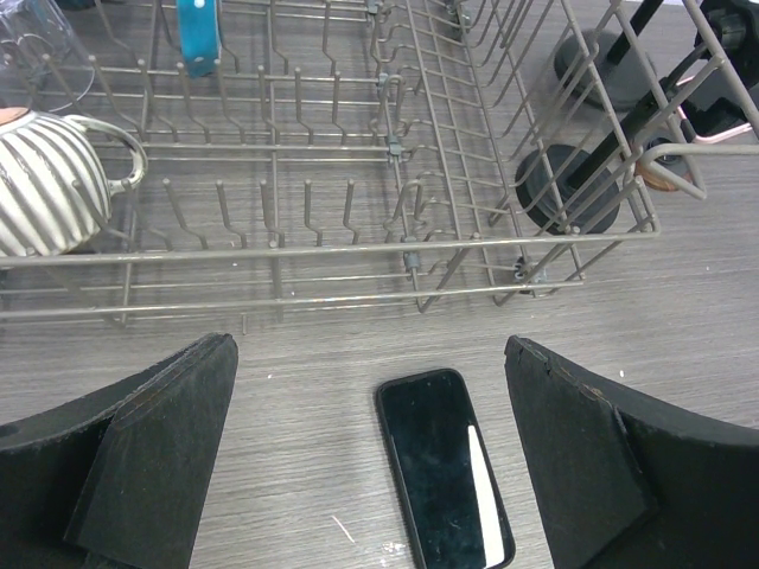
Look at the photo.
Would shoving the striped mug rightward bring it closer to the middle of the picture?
yes
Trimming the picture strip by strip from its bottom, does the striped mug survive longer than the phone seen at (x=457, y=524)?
yes
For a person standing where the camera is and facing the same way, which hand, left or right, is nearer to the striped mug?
left
